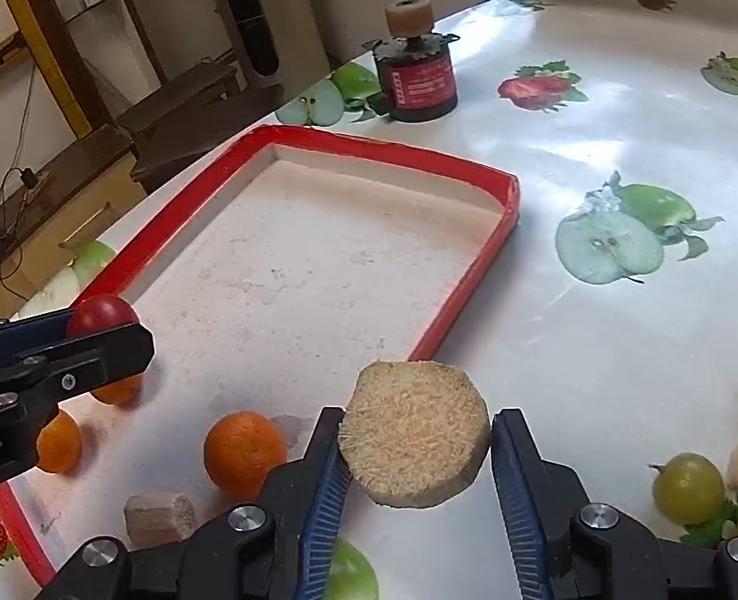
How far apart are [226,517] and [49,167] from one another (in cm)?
214.0

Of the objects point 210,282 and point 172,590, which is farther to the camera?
point 210,282

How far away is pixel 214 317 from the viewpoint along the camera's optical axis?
0.28m

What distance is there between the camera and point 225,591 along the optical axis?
0.205 ft

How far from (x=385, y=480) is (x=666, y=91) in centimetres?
38.2

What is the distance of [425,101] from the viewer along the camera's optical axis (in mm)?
354

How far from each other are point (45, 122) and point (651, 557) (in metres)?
2.22

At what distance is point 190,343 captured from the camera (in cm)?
26.9

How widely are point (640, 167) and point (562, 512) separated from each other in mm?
269

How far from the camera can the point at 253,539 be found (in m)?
0.07

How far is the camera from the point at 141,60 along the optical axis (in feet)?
5.69

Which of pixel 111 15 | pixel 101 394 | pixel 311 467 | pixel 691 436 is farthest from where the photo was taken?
pixel 111 15

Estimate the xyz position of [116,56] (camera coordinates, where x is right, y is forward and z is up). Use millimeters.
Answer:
(-1056, 1697, 974)

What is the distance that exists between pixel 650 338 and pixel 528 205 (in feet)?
0.36

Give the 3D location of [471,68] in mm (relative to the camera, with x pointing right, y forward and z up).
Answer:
(88, 411, 208)

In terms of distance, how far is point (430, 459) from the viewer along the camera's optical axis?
10.3cm

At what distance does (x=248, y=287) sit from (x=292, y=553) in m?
0.22

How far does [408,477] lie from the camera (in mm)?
102

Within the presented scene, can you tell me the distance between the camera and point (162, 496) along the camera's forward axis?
0.620ft

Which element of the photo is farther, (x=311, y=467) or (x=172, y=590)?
(x=311, y=467)

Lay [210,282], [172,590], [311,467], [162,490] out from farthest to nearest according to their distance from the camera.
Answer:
[210,282] > [162,490] > [311,467] > [172,590]

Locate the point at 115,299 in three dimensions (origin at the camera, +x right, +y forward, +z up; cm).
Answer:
(-9.7, 17.5, 0.0)

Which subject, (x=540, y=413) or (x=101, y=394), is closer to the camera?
(x=540, y=413)
